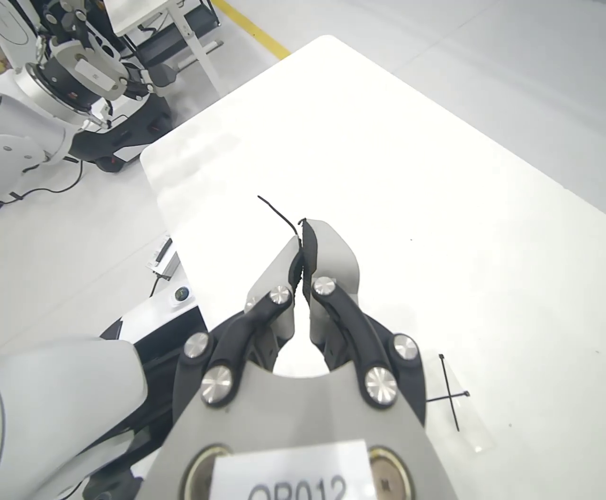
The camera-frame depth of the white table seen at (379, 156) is 400 mm.
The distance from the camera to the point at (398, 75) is 1253 mm.
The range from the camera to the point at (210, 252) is 404 mm.
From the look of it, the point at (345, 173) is 404 mm from the camera.
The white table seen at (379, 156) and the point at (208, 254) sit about 371 mm from each other.
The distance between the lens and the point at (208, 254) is 402 mm.
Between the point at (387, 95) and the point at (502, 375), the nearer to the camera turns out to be the point at (502, 375).
